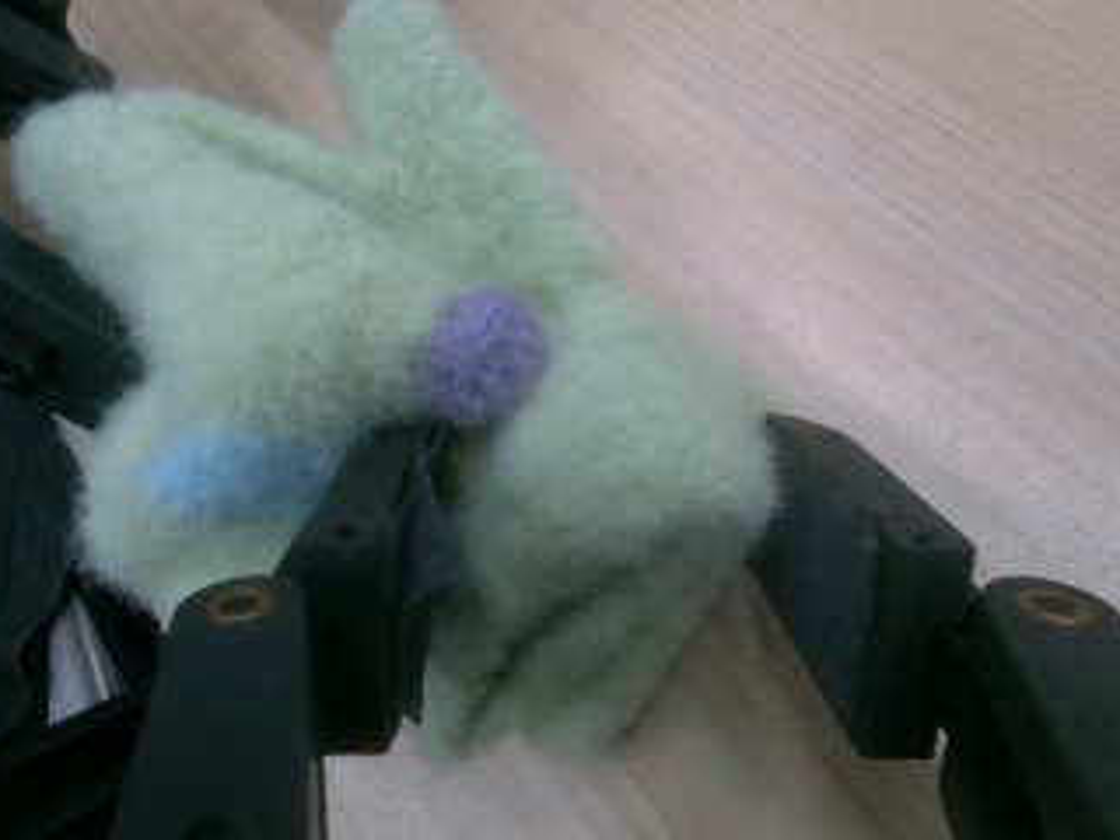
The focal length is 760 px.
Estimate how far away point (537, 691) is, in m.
0.093
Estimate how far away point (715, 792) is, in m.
0.105
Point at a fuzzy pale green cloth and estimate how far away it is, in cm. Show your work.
Position in the image: (285, 253)
Edge pixels: (108, 96), (624, 727)
Span in the image = sqrt((624 - 108)**2 + (727 - 96)**2) = 815 px
Actual span ~ 11.2 cm
Distance from the camera = focal length * actual span / span in the image = 760 * 11.2 / 815 = 10.4 cm
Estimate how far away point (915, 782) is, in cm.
9.7
